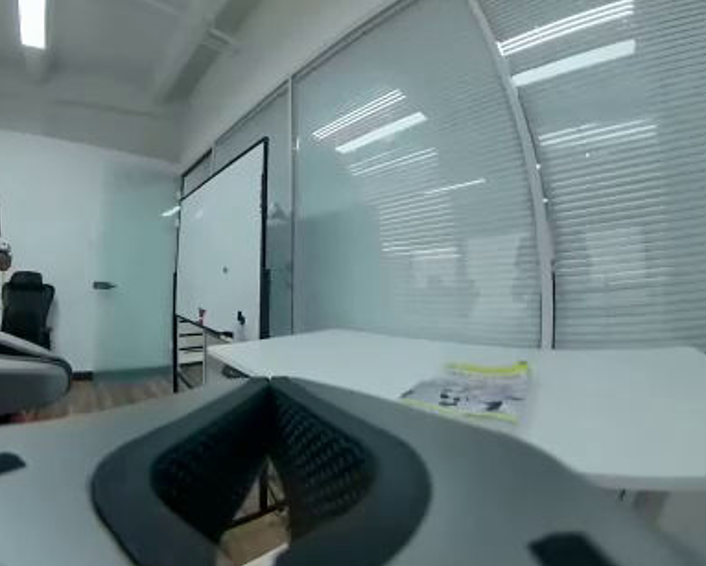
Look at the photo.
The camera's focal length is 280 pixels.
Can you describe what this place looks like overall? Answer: This looks like an office space with a white table, a whiteboard on a stand and glass partitions with blinds behind them. A flat item with yellow edges lies on the table, and a dark office chair stands off to the left. The gripper's fingers are in the foreground.
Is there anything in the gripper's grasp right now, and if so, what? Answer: Nothing
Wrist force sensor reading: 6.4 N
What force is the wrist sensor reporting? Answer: The wrist sensor is reporting a force of 6.4 N.
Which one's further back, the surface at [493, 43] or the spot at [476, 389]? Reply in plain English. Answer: The surface at [493, 43], it's more distant.
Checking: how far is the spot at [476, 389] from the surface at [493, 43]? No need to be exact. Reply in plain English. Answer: ~1081 millimeters
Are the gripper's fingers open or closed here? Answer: Closed, with the tips together
